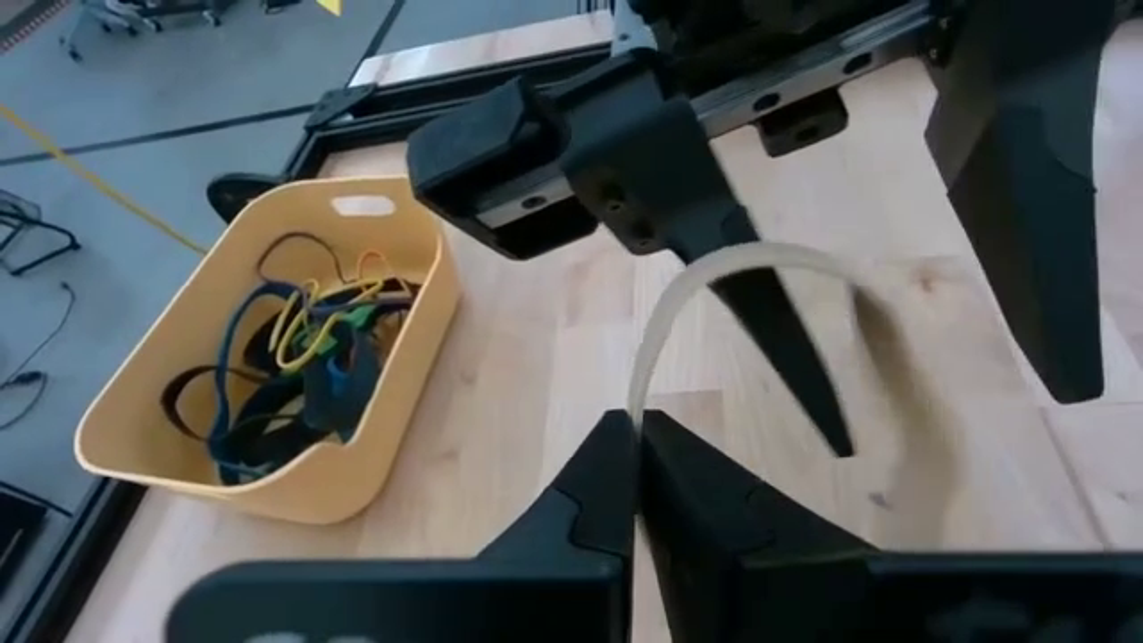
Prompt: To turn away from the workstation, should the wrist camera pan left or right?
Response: left

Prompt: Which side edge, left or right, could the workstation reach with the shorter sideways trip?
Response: right

